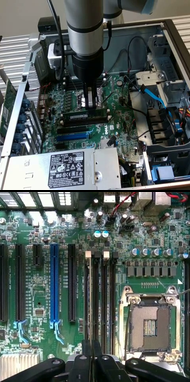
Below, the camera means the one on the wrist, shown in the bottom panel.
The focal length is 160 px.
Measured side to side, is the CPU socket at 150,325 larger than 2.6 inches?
No
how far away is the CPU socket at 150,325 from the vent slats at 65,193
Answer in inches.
7.0 inches
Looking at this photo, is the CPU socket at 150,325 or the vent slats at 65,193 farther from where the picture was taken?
The CPU socket
